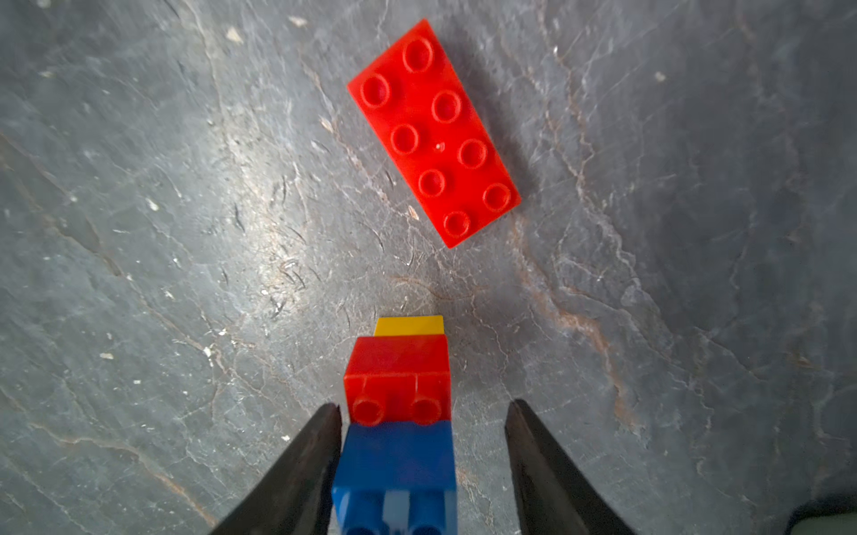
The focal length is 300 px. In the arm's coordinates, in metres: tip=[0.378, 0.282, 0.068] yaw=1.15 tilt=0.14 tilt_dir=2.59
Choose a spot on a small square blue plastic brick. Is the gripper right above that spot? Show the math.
Small square blue plastic brick: pixel (394, 482)
Where the gripper would land: (424, 429)
Error right in the picture ≈ -0.008 m
Error up in the picture ≈ 0.004 m
Picture right, in the arm's axes = (cos(yaw), sin(yaw)) = (cos(1.15), sin(1.15)) = (0.408, 0.913)
Picture up, in the arm's axes = (-sin(yaw), cos(yaw)) = (-0.913, 0.408)
Move = error right · picture right + error up · picture up = -0.008 · (0.408, 0.913) + 0.004 · (-0.913, 0.408) = (-0.007, -0.006) m
Target = tip + move = (0.378, 0.282) + (-0.007, -0.006) = (0.371, 0.276) m
Distance to move = √((-0.007)² + (-0.006)²) = 0.009 m
Lined up (within 0.02 m)? 0.009 < 0.02, so yes
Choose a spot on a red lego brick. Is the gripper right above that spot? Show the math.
Red lego brick: pixel (409, 93)
Where the gripper would land: (424, 429)
Error right in the picture ≈ -0.006 m
Error up in the picture ≈ 0.094 m
Picture right, in the arm's axes = (cos(yaw), sin(yaw)) = (cos(1.15), sin(1.15)) = (0.408, 0.913)
Picture up, in the arm's axes = (-sin(yaw), cos(yaw)) = (-0.913, 0.408)
Move = error right · picture right + error up · picture up = -0.006 · (0.408, 0.913) + 0.094 · (-0.913, 0.408) = (-0.088, 0.033) m
Target = tip + move = (0.378, 0.282) + (-0.088, 0.033) = (0.290, 0.315) m
Distance to move = √((-0.088)² + 0.033²) = 0.094 m
Lined up (within 0.02 m)? 0.094 ≥ 0.02, so no
